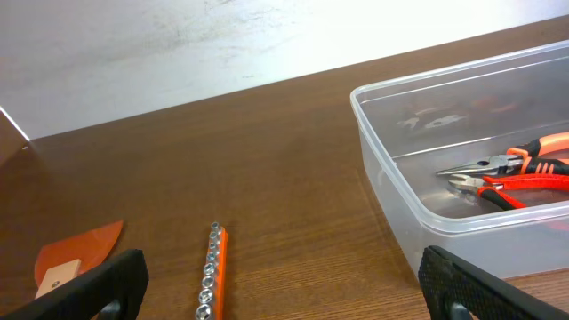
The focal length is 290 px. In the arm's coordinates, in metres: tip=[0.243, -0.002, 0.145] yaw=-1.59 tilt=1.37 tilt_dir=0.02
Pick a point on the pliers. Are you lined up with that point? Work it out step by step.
Pliers: pixel (514, 163)
Spot straight below the gripper: below the picture
Gap right in the picture ≈ 0.210 m
Gap up in the picture ≈ 0.172 m
Picture right, in the arm's axes = (cos(yaw), sin(yaw)) = (cos(-1.59), sin(-1.59)) = (-0.019, -1.000)
Picture up, in the arm's axes = (-sin(yaw), cos(yaw)) = (1.000, -0.019)
Move = gap right * picture right + gap up * picture up = 0.210 * (-0.019, -1.000) + 0.172 * (1.000, -0.019) = (0.168, -0.213) m
New position = tip + move = (0.243, -0.002) + (0.168, -0.213) = (0.411, -0.215) m
Length of the move = sqrt(0.168^2 + (-0.213)^2) = 0.271 m
Lined up (within 0.02 m)? 0.271 >= 0.02, so no
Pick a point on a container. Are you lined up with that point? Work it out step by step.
Container: pixel (443, 116)
Spot straight below the gripper: below the picture
Gap right in the picture ≈ 0.160 m
Gap up in the picture ≈ 0.229 m
Picture right, in the arm's axes = (cos(yaw), sin(yaw)) = (cos(-1.59), sin(-1.59)) = (-0.019, -1.000)
Picture up, in the arm's axes = (-sin(yaw), cos(yaw)) = (1.000, -0.019)
Move = gap right * picture right + gap up * picture up = 0.160 * (-0.019, -1.000) + 0.229 * (1.000, -0.019) = (0.226, -0.164) m
New position = tip + move = (0.243, -0.002) + (0.226, -0.164) = (0.469, -0.166) m
Length of the move = sqrt(0.226^2 + (-0.164)^2) = 0.279 m
Lined up (within 0.02 m)? 0.279 >= 0.02, so no
